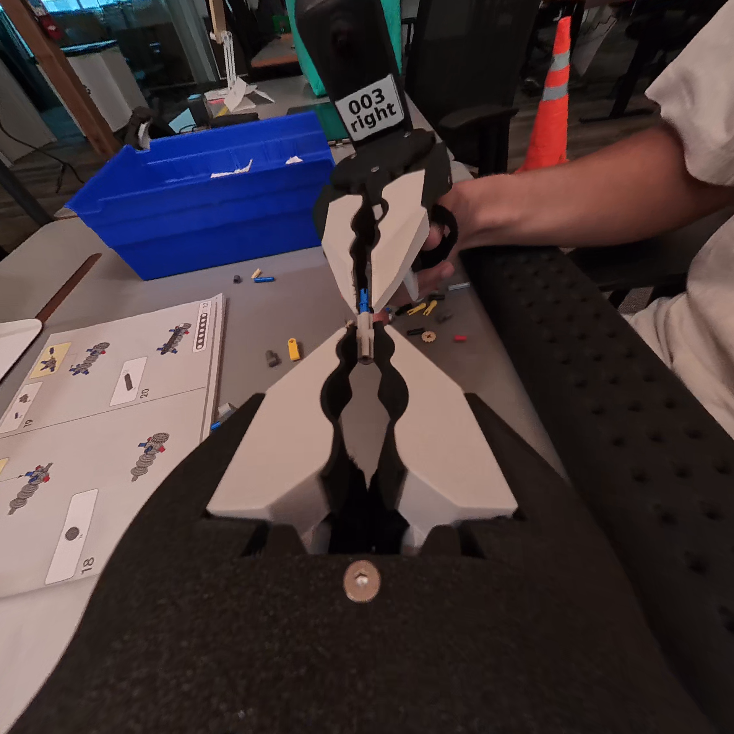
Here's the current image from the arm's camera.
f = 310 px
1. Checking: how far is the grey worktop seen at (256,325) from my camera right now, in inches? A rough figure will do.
13 in
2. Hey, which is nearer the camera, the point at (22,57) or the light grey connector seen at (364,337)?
the light grey connector seen at (364,337)
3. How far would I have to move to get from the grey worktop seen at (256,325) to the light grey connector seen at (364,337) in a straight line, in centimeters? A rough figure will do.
22 cm
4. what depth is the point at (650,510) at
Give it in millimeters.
164 mm
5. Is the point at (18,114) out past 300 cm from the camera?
yep
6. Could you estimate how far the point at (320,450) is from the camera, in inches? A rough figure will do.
3 in
